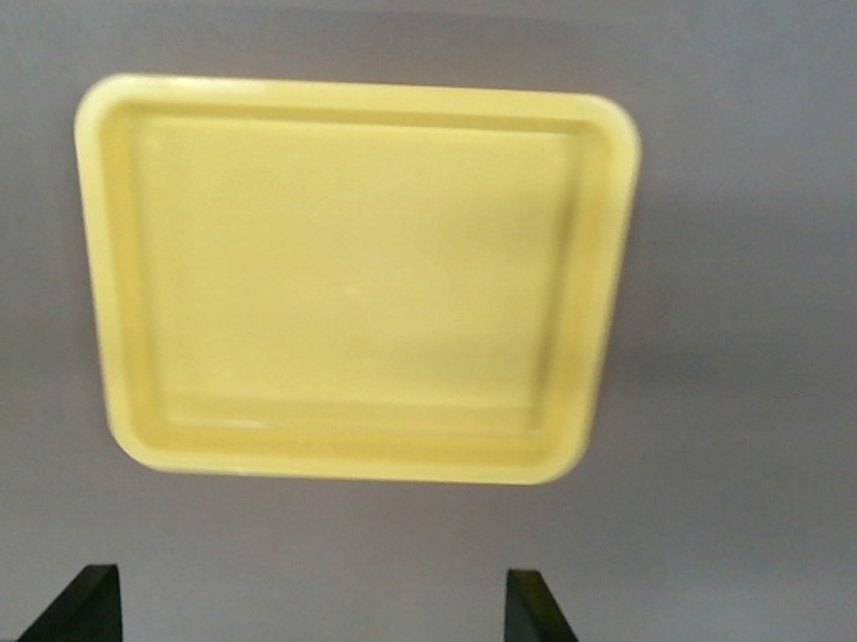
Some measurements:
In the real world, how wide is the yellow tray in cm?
34 centimeters
